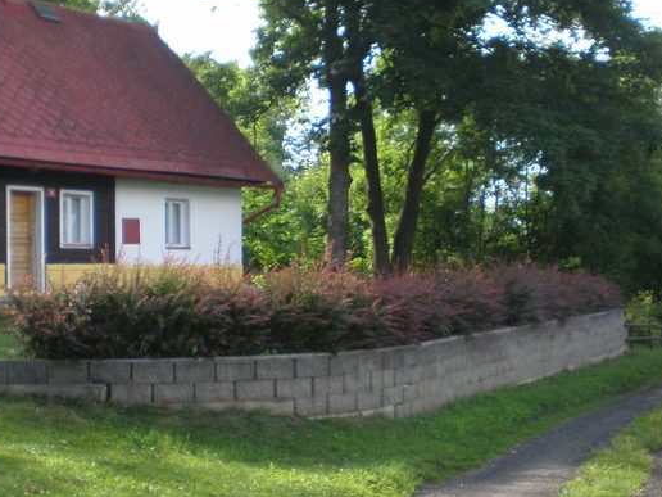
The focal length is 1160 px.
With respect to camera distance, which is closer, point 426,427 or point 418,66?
point 426,427

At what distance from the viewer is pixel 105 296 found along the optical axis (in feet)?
42.8

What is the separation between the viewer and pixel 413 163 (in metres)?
30.5

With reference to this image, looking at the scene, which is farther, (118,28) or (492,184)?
(492,184)

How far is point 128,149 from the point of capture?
24582mm

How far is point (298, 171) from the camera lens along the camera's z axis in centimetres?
7170

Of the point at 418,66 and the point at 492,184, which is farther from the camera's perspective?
the point at 492,184

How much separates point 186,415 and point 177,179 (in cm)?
1308

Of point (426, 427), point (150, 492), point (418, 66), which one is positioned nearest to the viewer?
point (150, 492)

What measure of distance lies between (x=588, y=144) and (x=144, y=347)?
15169 millimetres

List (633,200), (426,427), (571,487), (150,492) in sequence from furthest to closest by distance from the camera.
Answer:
1. (633,200)
2. (426,427)
3. (571,487)
4. (150,492)

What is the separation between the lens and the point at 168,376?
13.1 m

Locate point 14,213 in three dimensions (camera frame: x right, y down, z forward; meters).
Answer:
(-6.29, -0.69, 22.77)

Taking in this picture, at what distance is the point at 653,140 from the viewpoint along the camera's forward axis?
28.4 m

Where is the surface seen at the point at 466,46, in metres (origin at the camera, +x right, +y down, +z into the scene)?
(3.09, -4.61, 26.70)

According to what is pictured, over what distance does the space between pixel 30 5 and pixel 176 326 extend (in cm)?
1626

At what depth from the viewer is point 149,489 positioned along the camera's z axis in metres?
9.65

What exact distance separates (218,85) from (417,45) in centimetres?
670

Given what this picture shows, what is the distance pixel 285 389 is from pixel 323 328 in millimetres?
1088

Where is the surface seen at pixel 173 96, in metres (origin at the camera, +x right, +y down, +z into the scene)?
(-3.81, -3.67, 27.92)

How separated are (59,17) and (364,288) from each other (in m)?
15.2

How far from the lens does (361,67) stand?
1055 inches

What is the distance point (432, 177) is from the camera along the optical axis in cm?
3541
